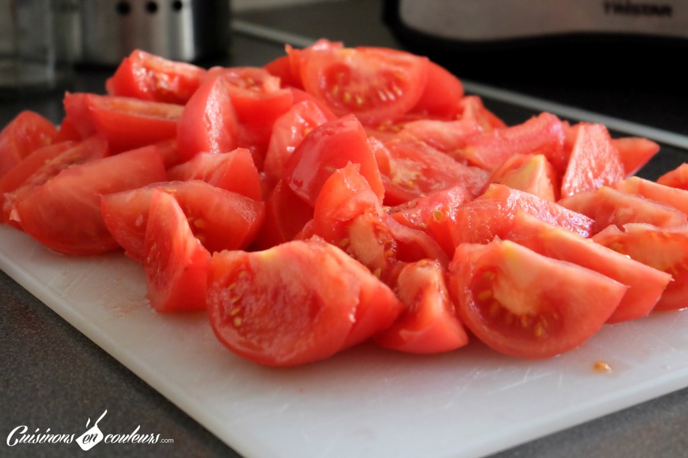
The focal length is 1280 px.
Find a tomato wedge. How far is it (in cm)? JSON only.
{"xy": [295, 302], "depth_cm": 39.4}
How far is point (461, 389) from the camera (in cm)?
38.8
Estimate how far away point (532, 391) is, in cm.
38.7
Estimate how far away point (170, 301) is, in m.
0.423
